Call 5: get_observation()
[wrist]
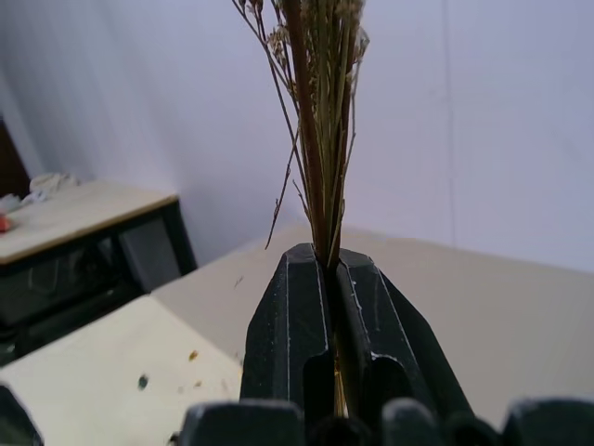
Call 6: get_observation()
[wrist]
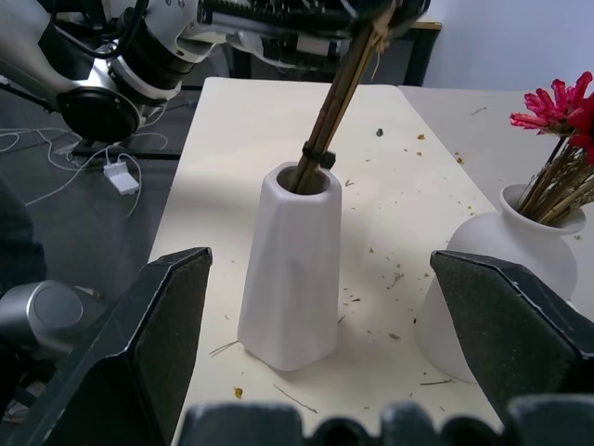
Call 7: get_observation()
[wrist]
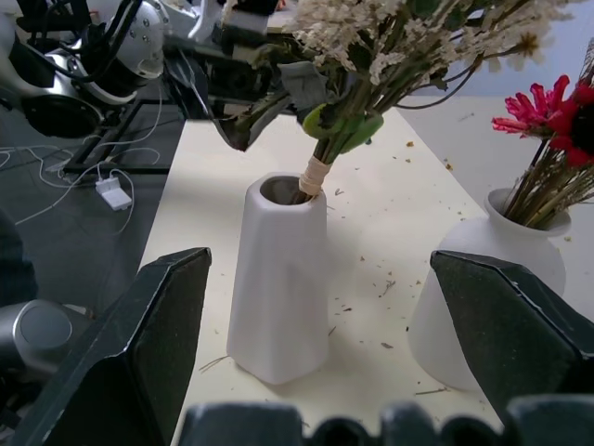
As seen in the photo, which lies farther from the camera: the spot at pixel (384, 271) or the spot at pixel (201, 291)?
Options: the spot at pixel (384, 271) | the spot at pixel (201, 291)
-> the spot at pixel (384, 271)
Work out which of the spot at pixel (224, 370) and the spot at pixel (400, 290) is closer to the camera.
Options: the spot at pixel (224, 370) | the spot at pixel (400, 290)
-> the spot at pixel (224, 370)
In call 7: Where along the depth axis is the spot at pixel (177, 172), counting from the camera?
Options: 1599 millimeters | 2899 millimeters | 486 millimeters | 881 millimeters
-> 486 millimeters
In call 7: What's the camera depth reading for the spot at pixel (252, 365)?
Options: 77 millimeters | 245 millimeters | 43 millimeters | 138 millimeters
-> 245 millimeters
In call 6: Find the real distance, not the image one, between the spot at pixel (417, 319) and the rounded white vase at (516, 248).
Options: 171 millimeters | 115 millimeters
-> 115 millimeters
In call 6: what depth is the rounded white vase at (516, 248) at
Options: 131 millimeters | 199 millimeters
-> 199 millimeters
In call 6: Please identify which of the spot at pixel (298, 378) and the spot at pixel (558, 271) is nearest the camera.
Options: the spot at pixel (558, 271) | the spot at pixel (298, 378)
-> the spot at pixel (558, 271)
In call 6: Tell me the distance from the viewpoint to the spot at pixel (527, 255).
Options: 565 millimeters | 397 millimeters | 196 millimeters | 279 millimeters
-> 196 millimeters
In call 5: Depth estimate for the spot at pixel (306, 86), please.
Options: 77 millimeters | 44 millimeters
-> 77 millimeters
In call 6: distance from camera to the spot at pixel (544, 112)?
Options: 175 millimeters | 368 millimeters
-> 175 millimeters
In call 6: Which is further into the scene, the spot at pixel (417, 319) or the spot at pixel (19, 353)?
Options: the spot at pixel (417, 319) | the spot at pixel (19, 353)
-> the spot at pixel (19, 353)
